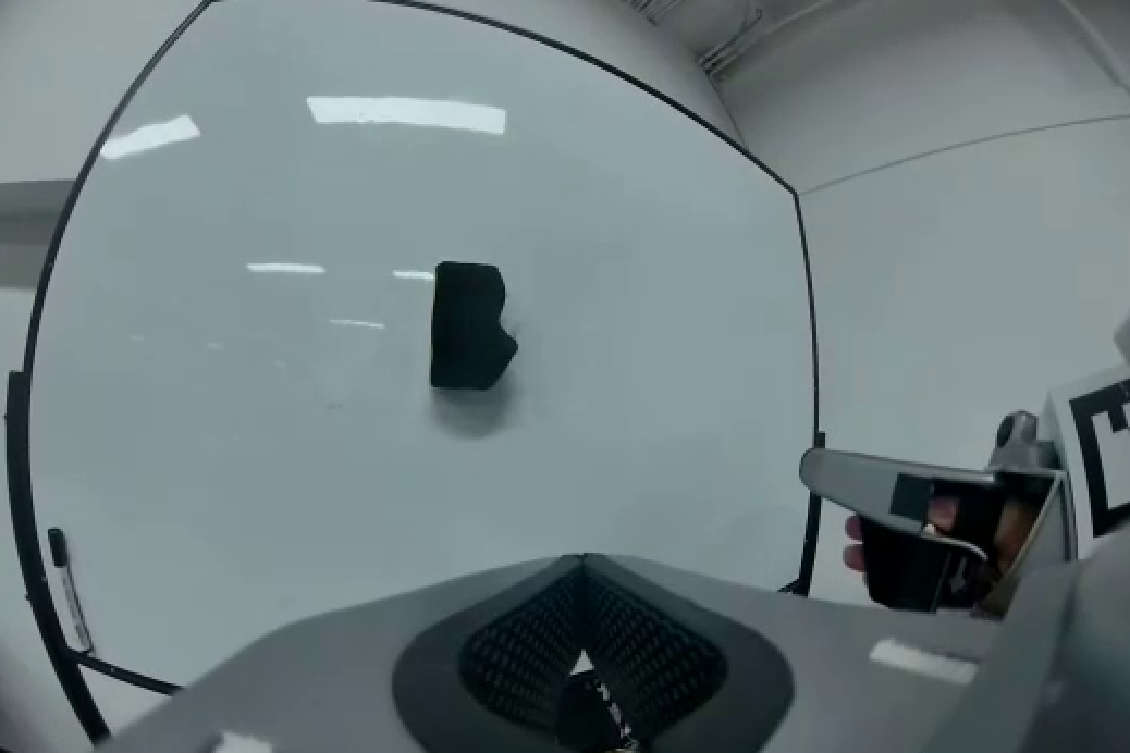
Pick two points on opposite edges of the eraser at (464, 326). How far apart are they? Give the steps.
Actual size ≈ 5.8 cm
Opposite edges: (431, 325), (501, 328)
Size in pixels = √((501 - 431)² + (328 - 325)²) = 70 px
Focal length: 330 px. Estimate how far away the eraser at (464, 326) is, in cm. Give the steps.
Depth = focal length · actual size / size in pixels = 330 · 5.8 / 70 = 27.3 cm
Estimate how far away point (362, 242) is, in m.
0.25
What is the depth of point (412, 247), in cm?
27.0
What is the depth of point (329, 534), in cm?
22.9
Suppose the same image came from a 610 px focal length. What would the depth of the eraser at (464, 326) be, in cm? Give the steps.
Depth = focal length · actual size / size in pixels = 610 · 5.8 / 70 = 50.5 cm
